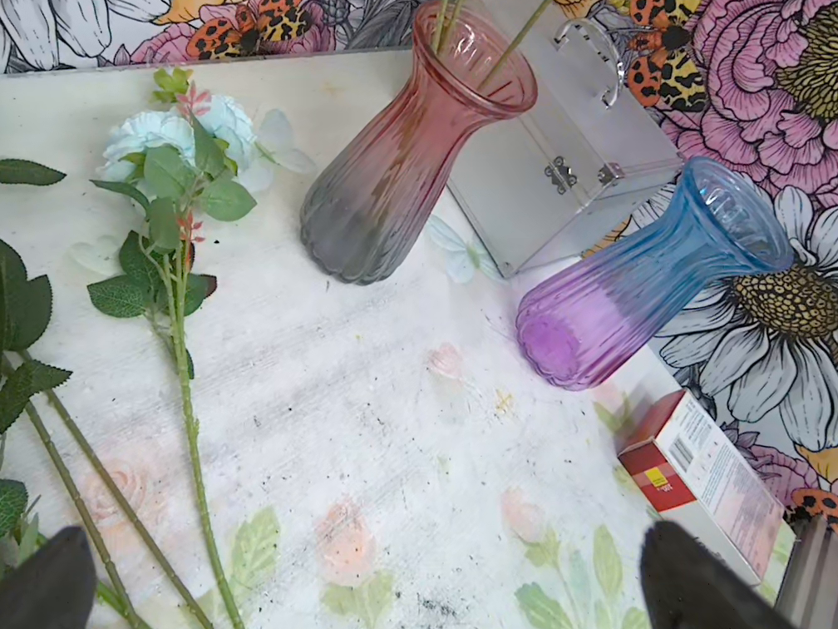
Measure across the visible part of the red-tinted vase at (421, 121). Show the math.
True size: about 22.6 cm
Edges: (310, 255), (497, 32)
Size in the image = sqrt((497 - 310)^2 + (255 - 32)^2) = 291 px
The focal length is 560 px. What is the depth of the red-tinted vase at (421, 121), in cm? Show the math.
Depth = focal length * true size / size in the image = 560 * 22.6 / 291 = 43.5 cm
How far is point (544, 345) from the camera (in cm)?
54.2
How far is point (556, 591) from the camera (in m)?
0.434
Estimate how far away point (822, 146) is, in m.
0.564
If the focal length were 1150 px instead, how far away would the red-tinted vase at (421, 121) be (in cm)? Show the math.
Depth = focal length * true size / size in the image = 1150 * 22.6 / 291 = 89.3 cm
